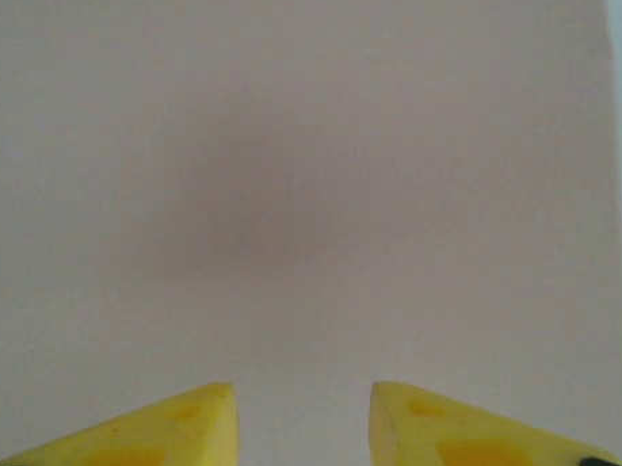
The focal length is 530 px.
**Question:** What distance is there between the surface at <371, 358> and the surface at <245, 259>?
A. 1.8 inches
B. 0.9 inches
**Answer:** A

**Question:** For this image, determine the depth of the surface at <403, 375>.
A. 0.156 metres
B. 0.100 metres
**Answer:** A

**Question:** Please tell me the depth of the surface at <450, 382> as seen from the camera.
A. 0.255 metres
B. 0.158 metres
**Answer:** B

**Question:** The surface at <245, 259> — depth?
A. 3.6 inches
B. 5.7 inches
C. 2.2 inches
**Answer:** B

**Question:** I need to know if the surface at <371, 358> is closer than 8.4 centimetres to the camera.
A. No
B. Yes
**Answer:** A

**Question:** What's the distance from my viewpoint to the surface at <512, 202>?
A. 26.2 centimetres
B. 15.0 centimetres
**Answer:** B

